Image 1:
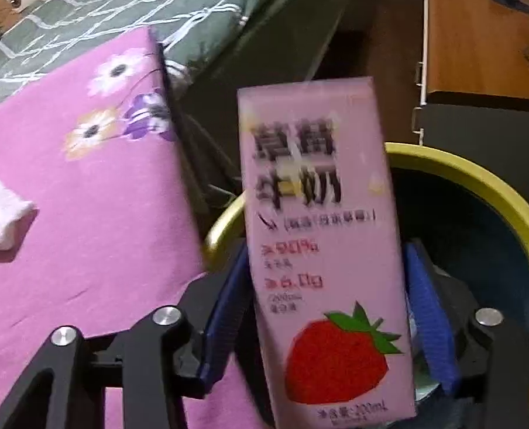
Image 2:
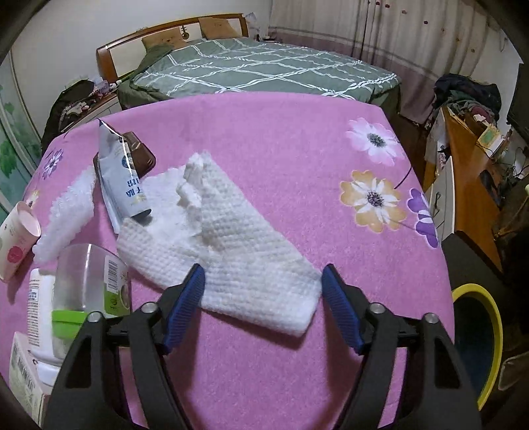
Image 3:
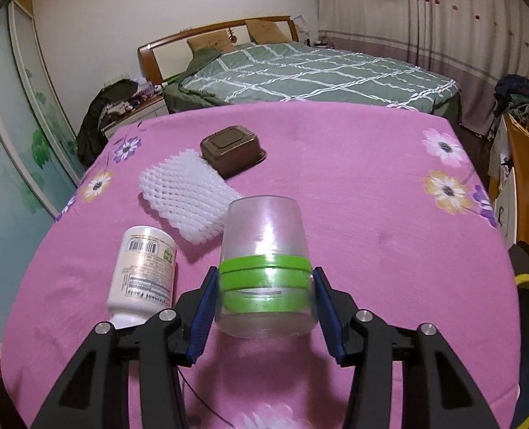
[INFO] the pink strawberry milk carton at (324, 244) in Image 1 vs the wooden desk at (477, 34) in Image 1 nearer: pink strawberry milk carton
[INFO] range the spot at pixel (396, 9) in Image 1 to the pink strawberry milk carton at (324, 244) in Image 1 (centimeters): 248.2
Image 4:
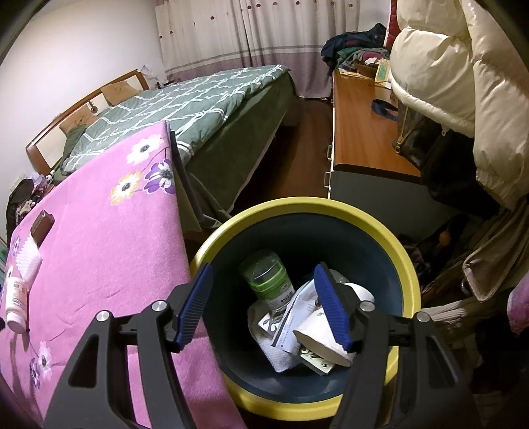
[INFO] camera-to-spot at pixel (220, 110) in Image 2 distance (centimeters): 22.4
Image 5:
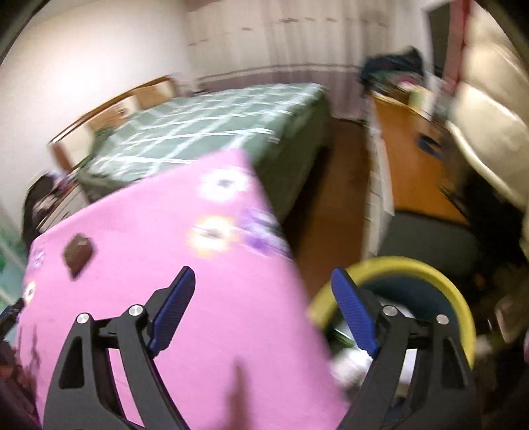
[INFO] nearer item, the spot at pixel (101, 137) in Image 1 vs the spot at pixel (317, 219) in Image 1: spot at pixel (317, 219) in Image 1
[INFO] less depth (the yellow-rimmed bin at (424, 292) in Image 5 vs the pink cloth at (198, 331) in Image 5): pink cloth
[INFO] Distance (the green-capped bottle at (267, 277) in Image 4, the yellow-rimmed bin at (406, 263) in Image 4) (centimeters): 16.5
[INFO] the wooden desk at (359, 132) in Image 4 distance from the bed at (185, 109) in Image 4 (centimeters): 95.8
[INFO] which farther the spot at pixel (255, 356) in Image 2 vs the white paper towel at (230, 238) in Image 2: white paper towel at (230, 238) in Image 2
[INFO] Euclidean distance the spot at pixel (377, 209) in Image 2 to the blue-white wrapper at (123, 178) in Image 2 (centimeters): 21.4
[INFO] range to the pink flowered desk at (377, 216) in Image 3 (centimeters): 18.5
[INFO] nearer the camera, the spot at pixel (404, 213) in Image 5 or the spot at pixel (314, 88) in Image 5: spot at pixel (404, 213) in Image 5
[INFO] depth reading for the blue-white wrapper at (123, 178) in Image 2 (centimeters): 13.6
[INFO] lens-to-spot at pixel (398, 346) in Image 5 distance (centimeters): 4.7
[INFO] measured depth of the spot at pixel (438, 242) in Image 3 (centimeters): 15.4
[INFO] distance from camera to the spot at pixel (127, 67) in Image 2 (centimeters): 129.1
